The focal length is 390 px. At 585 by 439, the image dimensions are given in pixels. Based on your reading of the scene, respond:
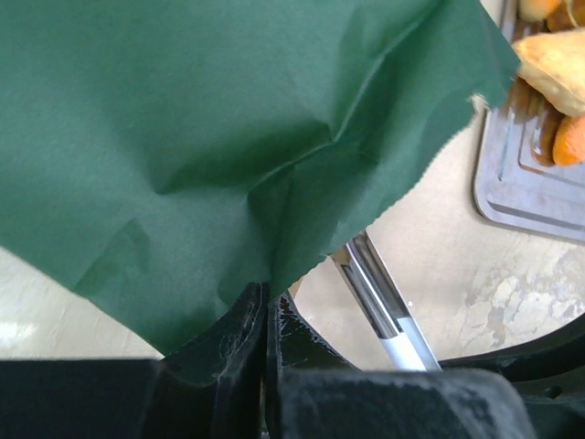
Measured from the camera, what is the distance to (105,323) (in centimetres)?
27.5

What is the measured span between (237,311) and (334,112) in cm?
8.3

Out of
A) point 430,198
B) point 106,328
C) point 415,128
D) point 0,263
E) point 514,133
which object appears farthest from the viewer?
point 514,133

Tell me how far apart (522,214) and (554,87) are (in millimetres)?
132

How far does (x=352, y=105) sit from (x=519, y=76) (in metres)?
0.33

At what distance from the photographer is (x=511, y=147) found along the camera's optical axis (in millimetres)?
416

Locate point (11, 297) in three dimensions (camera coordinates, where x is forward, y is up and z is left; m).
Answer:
(0.252, -0.051, 0.183)

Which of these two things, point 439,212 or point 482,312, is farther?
point 482,312

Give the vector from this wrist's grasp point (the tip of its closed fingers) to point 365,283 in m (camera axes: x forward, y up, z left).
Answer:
(0.101, -0.015, -0.055)

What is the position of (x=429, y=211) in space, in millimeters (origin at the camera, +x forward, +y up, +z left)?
(381, 7, -132)

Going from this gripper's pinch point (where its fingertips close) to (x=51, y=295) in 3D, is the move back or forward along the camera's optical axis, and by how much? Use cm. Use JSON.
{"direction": "forward", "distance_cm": 11.3}

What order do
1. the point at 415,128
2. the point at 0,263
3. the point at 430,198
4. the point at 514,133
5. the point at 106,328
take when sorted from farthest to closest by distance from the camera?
the point at 514,133, the point at 430,198, the point at 106,328, the point at 0,263, the point at 415,128

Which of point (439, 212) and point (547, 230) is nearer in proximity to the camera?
point (439, 212)

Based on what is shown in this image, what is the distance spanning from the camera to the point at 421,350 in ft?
0.83

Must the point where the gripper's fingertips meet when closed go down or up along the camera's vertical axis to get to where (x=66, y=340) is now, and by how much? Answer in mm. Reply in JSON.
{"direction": "down", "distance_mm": 58}

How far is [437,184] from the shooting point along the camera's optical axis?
38.3cm

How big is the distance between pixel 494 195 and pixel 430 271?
0.11 meters

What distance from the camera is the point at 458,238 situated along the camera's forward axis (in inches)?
15.72

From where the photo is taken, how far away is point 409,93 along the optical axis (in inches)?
5.47

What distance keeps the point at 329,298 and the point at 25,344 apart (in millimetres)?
229

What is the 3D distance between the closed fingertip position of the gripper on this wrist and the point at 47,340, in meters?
0.20

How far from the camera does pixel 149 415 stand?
3.1 cm

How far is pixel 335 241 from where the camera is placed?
0.399 feet

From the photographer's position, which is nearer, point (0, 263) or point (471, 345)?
point (0, 263)

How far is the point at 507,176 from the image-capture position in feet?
1.37

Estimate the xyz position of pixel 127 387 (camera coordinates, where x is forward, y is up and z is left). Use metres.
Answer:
(0.031, -0.014, 0.013)
